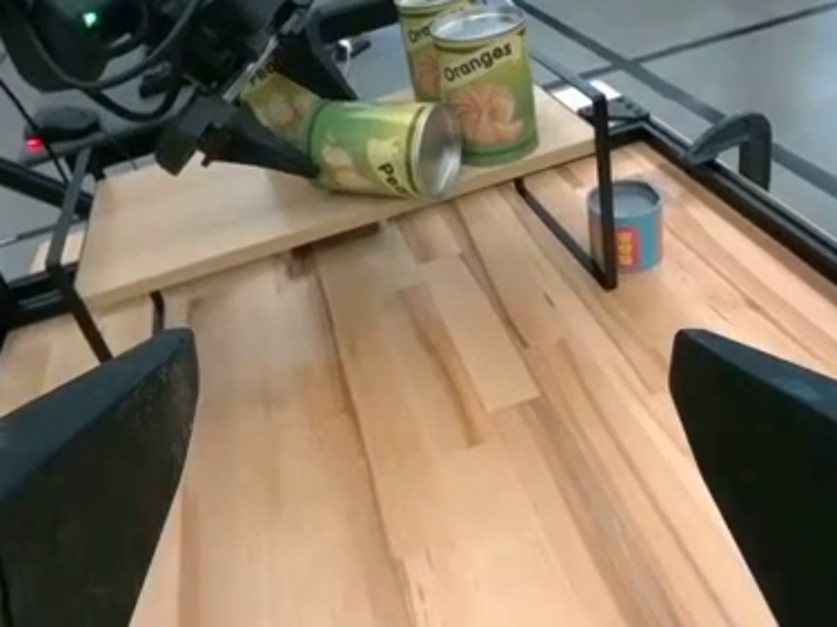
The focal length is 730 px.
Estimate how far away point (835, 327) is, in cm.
52.7
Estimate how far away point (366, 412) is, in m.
0.557
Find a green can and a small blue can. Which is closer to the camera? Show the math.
Green can: at (386, 147), depth ≈ 48.7 cm
Small blue can: at (637, 234), depth ≈ 60.8 cm
Depths: 48.7 < 60.8
Closer to the camera: green can
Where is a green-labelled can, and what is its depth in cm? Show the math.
Pixel: (479, 34)
Opposite edges: (474, 6), (498, 162)
Span in the image = √((498 − 474)² + (162 − 6)²) = 158 px
True span ≈ 11.3 cm
Distance = focal length × true span / span in the image = 730 × 11.3 / 158 = 52.2 cm
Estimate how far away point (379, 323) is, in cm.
64.5
